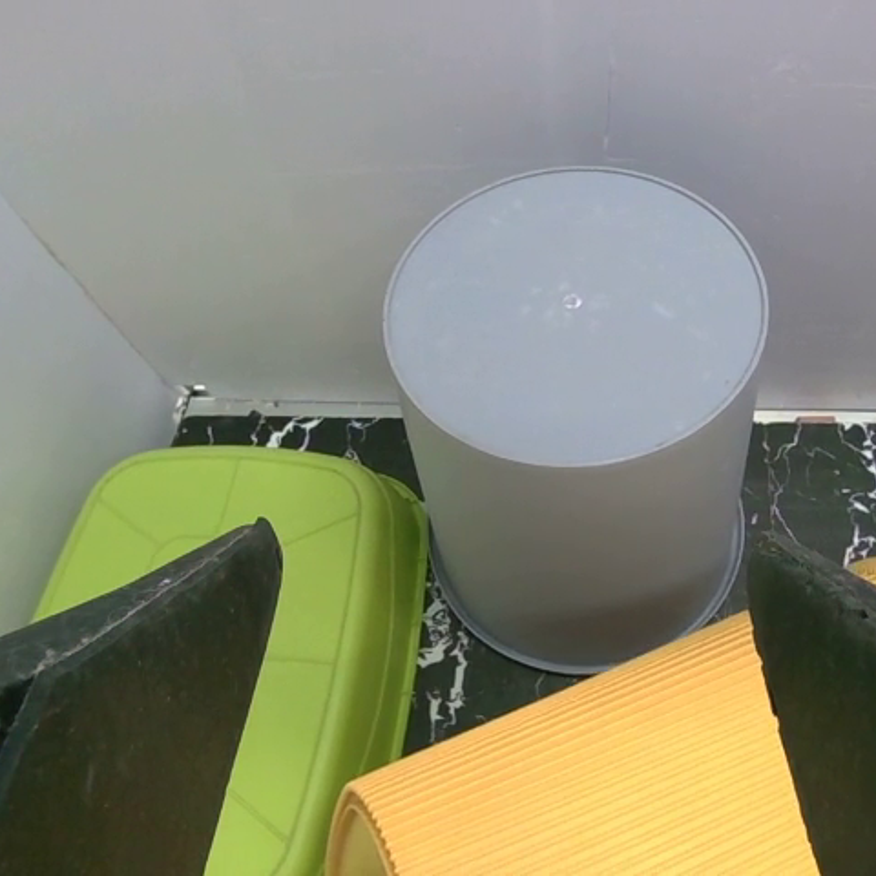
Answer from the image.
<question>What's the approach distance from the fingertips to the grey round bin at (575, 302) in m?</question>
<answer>0.228</answer>
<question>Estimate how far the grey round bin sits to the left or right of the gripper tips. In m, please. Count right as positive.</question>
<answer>+0.028</answer>
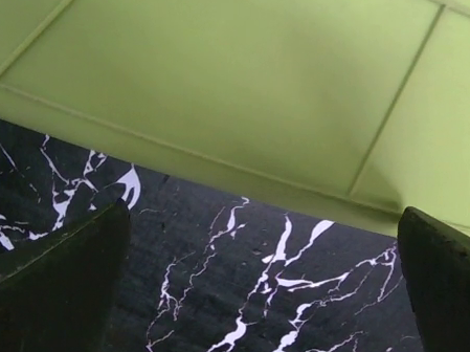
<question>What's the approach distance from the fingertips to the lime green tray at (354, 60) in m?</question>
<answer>0.026</answer>
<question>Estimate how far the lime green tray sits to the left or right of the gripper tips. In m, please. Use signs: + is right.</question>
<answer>+0.027</answer>
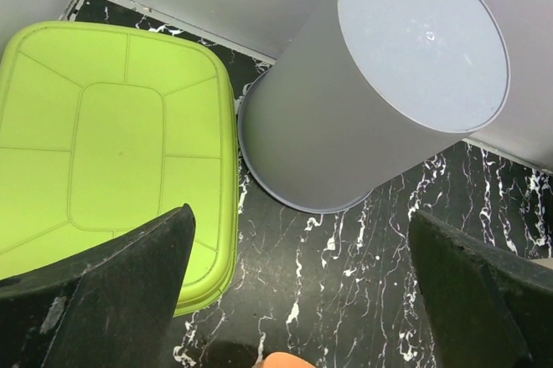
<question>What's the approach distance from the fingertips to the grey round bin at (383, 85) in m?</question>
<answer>0.158</answer>
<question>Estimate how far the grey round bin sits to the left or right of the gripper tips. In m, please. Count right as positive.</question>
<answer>+0.064</answer>
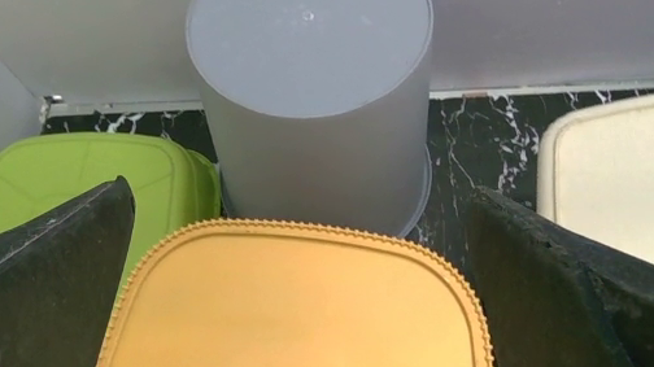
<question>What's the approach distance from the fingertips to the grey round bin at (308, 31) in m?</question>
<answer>0.248</answer>
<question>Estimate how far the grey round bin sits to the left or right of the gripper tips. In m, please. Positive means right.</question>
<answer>+0.003</answer>
